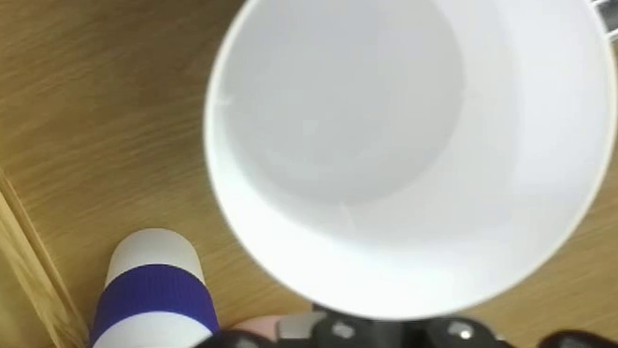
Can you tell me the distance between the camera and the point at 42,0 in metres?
0.423

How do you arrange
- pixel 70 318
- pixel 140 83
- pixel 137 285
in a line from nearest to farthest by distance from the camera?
1. pixel 137 285
2. pixel 140 83
3. pixel 70 318

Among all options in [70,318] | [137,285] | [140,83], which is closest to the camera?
[137,285]

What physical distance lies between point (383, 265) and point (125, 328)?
0.277 metres

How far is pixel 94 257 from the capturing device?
0.504m

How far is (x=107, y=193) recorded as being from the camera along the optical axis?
48.5cm

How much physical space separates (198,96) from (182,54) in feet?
0.104

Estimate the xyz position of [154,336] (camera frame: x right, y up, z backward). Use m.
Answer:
(-0.086, -0.090, -0.371)

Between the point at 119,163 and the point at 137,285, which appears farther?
the point at 119,163

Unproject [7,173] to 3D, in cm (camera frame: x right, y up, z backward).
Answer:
(-21.0, 0.1, -46.3)

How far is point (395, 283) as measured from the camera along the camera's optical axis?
13.9 cm

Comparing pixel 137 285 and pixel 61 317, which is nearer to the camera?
pixel 137 285

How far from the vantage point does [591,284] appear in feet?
2.005

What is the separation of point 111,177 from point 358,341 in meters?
0.388

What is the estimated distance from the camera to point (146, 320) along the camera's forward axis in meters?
0.386

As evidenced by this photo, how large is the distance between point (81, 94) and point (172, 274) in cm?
13.6

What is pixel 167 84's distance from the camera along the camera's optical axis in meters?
0.462

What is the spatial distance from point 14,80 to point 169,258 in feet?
0.511

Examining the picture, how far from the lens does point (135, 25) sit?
442 millimetres

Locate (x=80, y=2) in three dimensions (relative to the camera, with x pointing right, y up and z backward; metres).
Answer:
(-0.144, 0.108, -0.429)

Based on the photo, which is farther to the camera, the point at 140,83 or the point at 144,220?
the point at 144,220

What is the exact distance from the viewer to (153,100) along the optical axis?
46.5cm

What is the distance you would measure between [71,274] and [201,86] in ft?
0.580
